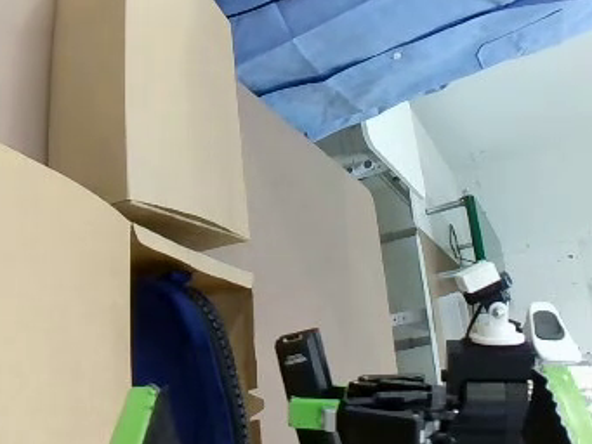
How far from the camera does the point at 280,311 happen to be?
0.819m

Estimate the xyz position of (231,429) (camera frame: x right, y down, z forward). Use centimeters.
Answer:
(-4.7, 15.0, 43.7)

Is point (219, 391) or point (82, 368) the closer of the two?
point (82, 368)

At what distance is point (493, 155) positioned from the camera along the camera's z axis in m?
4.030

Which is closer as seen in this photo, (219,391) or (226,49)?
(219,391)

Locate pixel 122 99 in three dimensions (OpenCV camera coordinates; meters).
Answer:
(-0.131, -0.092, 0.457)

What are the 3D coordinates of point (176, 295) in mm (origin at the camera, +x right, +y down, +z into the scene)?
(-96, 59, 497)

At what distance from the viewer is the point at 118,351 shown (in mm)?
392

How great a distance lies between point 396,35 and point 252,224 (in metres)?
0.343

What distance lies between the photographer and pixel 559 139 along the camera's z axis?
381.3cm

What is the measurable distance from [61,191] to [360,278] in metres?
0.838

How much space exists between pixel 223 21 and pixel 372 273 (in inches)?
27.97

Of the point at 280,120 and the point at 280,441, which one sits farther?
the point at 280,120

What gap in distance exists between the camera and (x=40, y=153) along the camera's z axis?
0.482m

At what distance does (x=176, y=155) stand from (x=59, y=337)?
21.2cm

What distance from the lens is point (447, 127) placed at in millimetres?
3856

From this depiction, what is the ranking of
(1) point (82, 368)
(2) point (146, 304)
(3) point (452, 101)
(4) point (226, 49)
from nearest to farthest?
(1) point (82, 368), (2) point (146, 304), (4) point (226, 49), (3) point (452, 101)

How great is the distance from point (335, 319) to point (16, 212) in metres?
0.733

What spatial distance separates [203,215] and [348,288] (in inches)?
23.45

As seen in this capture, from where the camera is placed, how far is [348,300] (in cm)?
106.8

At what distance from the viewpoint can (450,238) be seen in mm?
2725

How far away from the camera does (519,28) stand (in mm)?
862

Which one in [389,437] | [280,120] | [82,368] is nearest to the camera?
[82,368]
